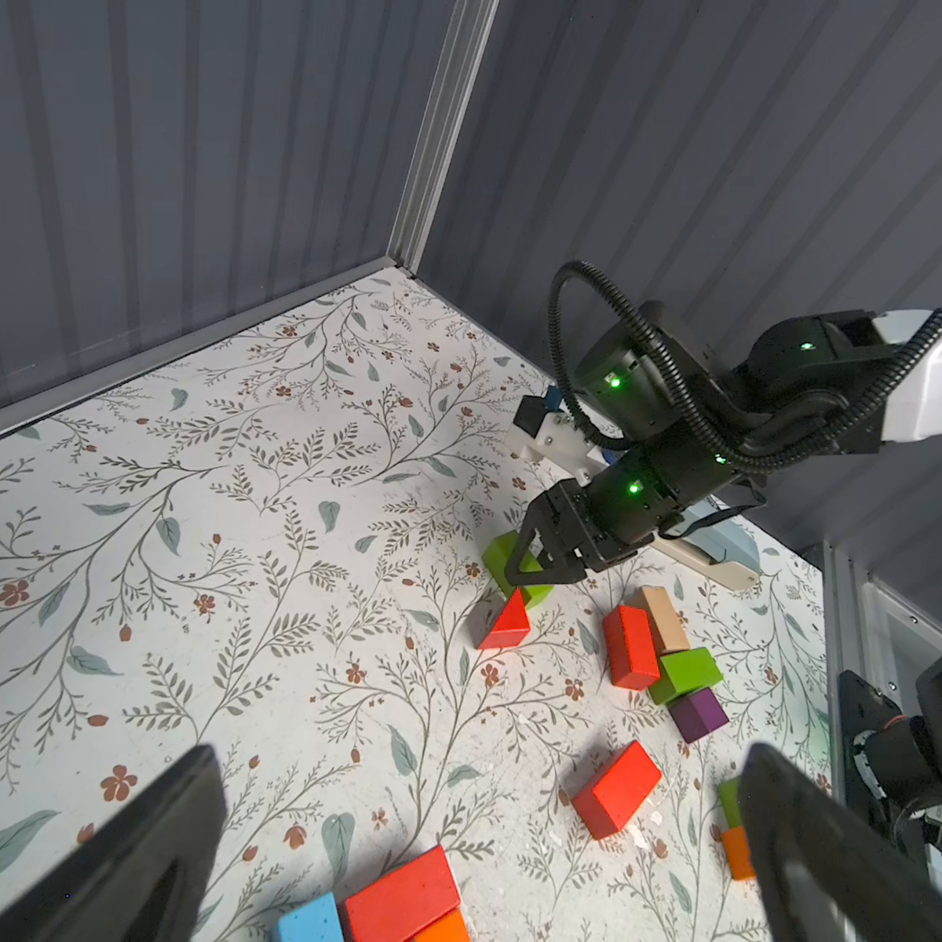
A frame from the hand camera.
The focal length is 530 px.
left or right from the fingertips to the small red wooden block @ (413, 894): Left
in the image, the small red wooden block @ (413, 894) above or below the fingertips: Below
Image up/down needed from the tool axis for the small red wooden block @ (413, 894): Down
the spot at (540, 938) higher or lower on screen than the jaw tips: Lower
